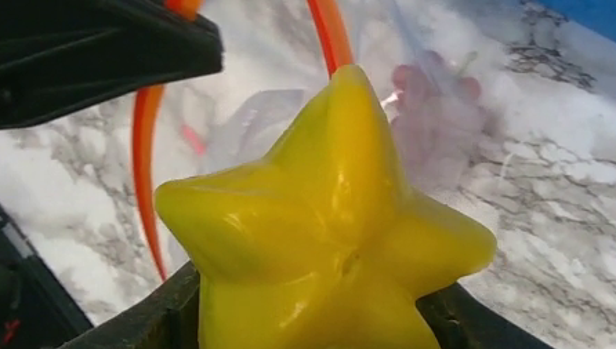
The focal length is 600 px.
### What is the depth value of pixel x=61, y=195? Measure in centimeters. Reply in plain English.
In this image, the depth of pixel x=61, y=195 is roughly 56.8 cm.

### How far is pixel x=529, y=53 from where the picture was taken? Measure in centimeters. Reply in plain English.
Along the camera's viewing axis, pixel x=529, y=53 is 41.3 cm out.

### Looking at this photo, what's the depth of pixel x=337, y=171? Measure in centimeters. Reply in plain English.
In this image, the depth of pixel x=337, y=171 is roughly 9.4 cm.

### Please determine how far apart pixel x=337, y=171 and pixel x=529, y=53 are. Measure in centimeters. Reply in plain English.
Measured point to point, pixel x=337, y=171 and pixel x=529, y=53 are 36.3 cm apart.

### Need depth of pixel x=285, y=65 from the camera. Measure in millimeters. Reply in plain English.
From the lens, pixel x=285, y=65 is about 498 mm away.

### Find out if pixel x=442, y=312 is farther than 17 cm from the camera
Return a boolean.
False

